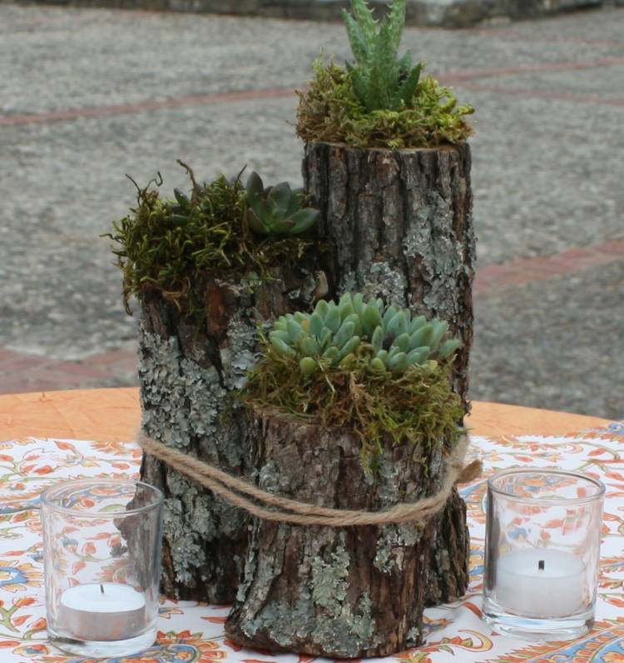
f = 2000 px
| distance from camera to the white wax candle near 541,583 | 0.87 m |
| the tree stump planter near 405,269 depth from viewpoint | 0.91 m |
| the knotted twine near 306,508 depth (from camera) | 0.84 m |
